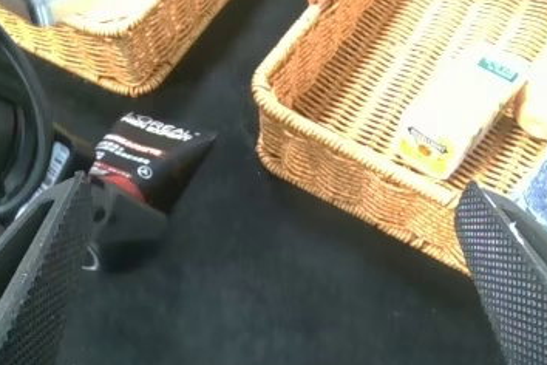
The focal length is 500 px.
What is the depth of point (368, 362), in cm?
28.7
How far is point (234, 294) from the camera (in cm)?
31.2
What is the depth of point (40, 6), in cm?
21.2
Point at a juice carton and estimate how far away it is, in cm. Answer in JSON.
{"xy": [456, 107], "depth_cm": 29.9}
